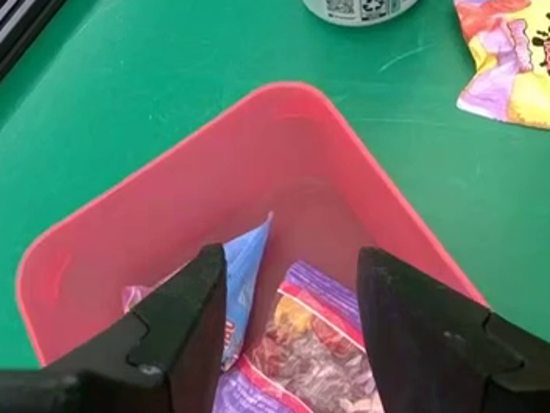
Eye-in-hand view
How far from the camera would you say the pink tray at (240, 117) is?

6.8 inches.

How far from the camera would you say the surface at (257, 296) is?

8.6 inches.

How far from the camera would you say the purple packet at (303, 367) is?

8.0 inches.

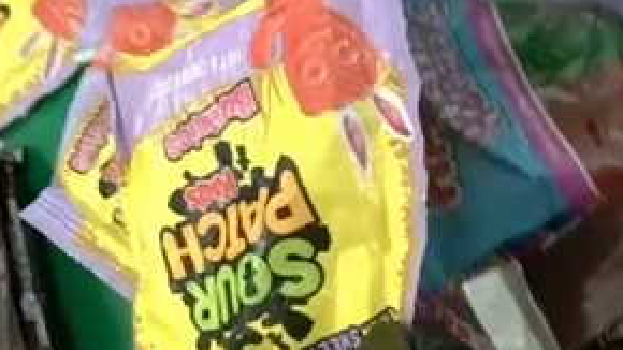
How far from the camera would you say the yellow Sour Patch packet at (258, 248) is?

4.9 inches.

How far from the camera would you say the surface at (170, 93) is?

5.6 inches.

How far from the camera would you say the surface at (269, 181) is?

4.9 inches.

